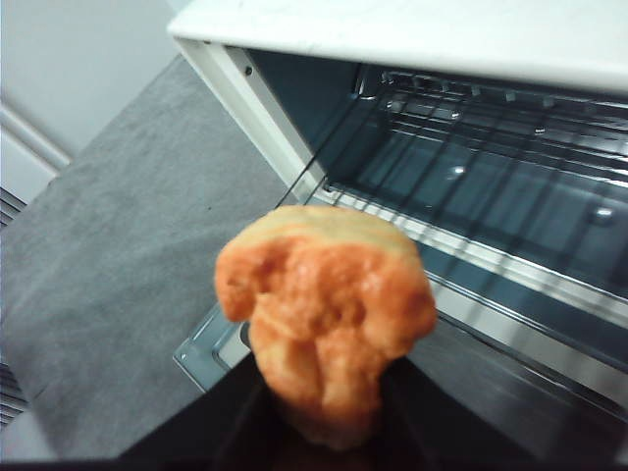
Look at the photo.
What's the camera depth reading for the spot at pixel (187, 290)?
0.42 m
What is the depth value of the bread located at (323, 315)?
0.08 m
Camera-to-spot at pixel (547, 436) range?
0.24 m
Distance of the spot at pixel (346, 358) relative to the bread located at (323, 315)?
0.01 m
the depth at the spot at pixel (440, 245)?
0.29 m
